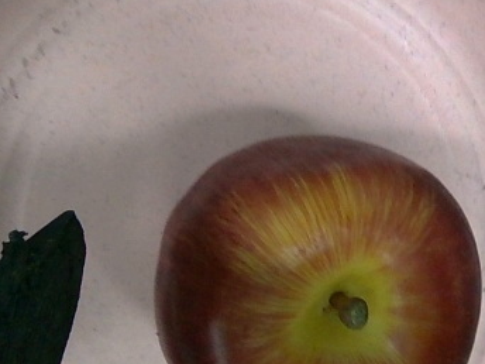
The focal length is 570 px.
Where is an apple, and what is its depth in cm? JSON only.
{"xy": [319, 277], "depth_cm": 11.6}
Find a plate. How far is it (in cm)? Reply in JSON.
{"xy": [178, 19], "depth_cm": 18.7}
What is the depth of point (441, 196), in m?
0.129
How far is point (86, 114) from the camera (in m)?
0.177
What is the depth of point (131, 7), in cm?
18.2
